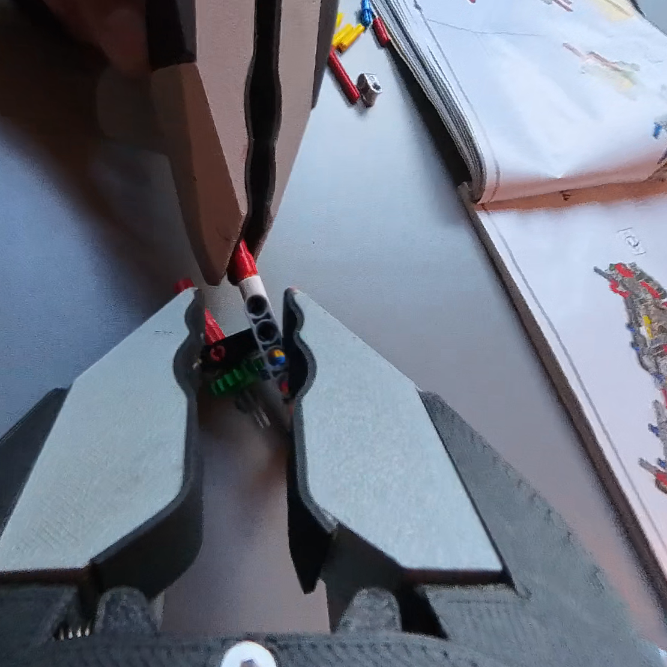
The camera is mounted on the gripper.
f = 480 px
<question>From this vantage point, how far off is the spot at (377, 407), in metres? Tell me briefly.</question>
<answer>From the viewpoint of this photo, the spot at (377, 407) is 0.094 metres away.</answer>
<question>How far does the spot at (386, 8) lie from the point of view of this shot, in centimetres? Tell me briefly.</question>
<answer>The camera sees the spot at (386, 8) at a depth of 28.4 centimetres.</answer>
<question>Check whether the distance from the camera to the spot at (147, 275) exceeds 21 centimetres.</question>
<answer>no</answer>
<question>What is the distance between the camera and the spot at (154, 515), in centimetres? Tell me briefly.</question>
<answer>Measured from the camera, the spot at (154, 515) is 6.5 centimetres away.</answer>
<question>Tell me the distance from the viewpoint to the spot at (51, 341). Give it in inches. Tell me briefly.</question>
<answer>The distance between the lens and the spot at (51, 341) is 5.6 inches.</answer>
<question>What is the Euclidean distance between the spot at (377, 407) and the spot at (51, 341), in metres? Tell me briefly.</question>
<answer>The real-world distance between the spot at (377, 407) and the spot at (51, 341) is approximately 0.111 metres.</answer>
